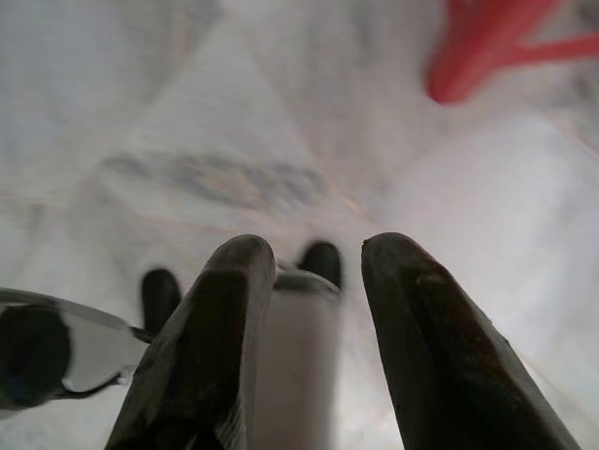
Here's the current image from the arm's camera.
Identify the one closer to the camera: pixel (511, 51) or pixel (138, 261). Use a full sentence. When pixel (511, 51) and pixel (138, 261) are compared by distance to the camera, the closer is pixel (511, 51).
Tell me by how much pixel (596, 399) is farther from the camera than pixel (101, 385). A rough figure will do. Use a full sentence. Pixel (596, 399) is farther from the camera than pixel (101, 385) by 7 inches.
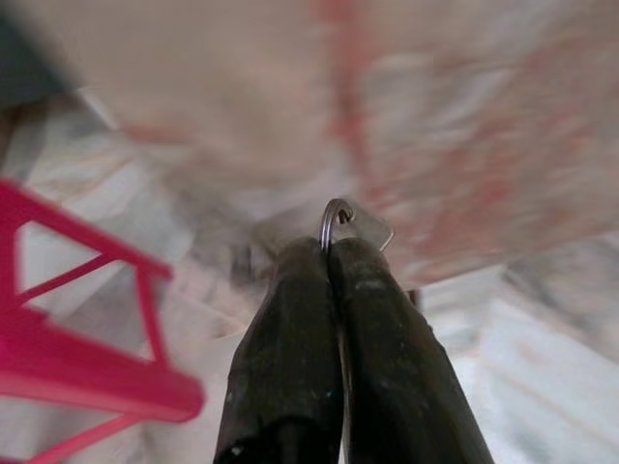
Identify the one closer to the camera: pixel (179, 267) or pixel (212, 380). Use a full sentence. When pixel (179, 267) and pixel (212, 380) are compared by distance to the camera, the closer is pixel (212, 380).
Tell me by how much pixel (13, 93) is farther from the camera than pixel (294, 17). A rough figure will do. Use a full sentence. Pixel (13, 93) is farther from the camera than pixel (294, 17) by 28 inches.
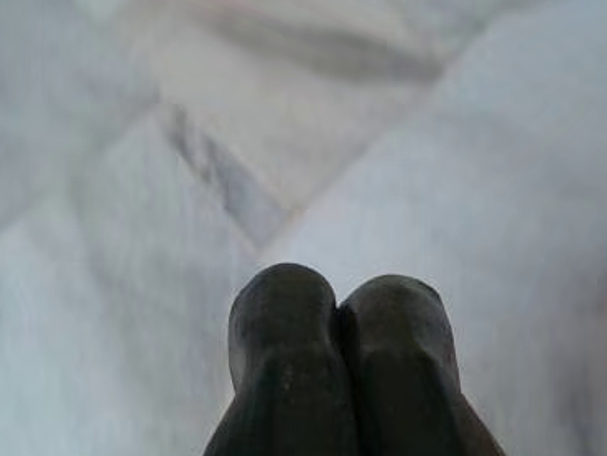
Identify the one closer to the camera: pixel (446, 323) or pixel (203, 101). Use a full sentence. When pixel (446, 323) and pixel (203, 101) are compared by distance to the camera, the closer is pixel (446, 323).
